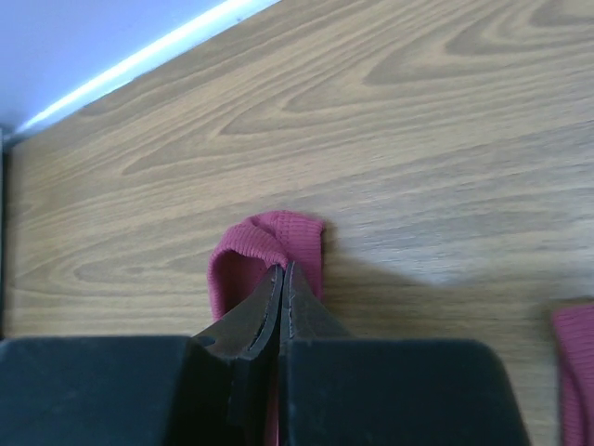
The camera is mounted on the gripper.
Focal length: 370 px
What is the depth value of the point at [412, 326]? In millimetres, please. 144 millimetres
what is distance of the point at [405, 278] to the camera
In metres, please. 0.148 metres
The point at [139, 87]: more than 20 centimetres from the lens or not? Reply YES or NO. YES
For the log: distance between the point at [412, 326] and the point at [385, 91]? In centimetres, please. 10.1 centimetres
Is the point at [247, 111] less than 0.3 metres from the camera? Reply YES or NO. YES
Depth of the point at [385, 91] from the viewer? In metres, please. 0.162 metres
